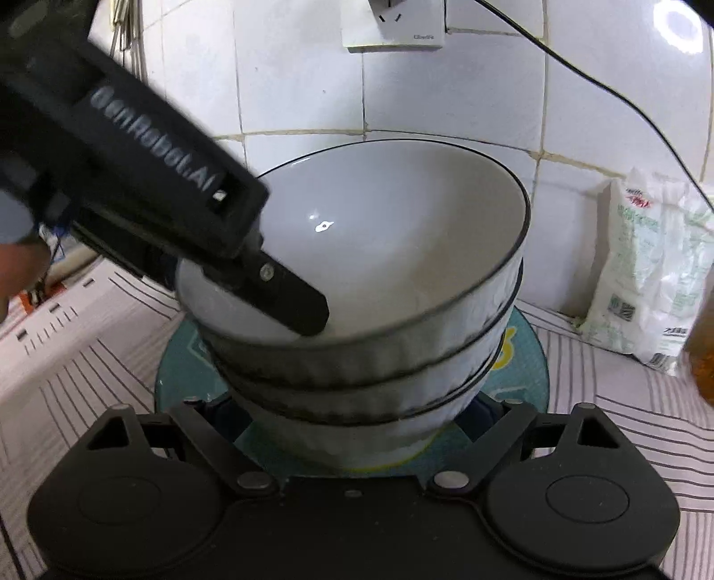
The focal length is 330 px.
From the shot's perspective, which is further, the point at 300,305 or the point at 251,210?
the point at 300,305

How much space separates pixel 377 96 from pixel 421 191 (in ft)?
0.538

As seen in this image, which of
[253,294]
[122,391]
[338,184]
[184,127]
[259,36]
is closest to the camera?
[184,127]

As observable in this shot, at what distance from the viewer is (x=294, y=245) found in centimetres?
14.5

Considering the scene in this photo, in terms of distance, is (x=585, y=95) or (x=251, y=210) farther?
(x=585, y=95)

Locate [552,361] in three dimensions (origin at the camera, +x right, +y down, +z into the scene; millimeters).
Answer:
(143, 38, 207)

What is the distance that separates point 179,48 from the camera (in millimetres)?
270

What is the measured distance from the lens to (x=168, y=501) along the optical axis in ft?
0.145

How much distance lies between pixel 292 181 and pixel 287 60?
20.5cm

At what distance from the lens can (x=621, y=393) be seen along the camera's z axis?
0.177 meters

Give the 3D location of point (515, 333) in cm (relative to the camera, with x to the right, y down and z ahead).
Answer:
(8.9, 1.4, 16.8)

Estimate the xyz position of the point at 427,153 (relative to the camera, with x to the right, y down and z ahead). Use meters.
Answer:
(0.029, -0.061, 0.119)

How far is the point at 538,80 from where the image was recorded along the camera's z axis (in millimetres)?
170

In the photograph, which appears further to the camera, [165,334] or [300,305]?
[165,334]

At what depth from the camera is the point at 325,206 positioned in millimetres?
145

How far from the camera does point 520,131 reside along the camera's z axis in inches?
7.93

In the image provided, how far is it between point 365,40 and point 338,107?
0.067 m

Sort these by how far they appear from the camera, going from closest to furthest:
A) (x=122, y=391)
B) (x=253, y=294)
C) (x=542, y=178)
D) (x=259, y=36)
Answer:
1. (x=253, y=294)
2. (x=122, y=391)
3. (x=542, y=178)
4. (x=259, y=36)

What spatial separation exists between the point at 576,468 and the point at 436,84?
0.259 meters

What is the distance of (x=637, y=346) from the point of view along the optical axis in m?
0.182

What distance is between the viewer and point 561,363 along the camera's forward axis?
0.204 meters

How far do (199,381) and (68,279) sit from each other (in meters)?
0.317
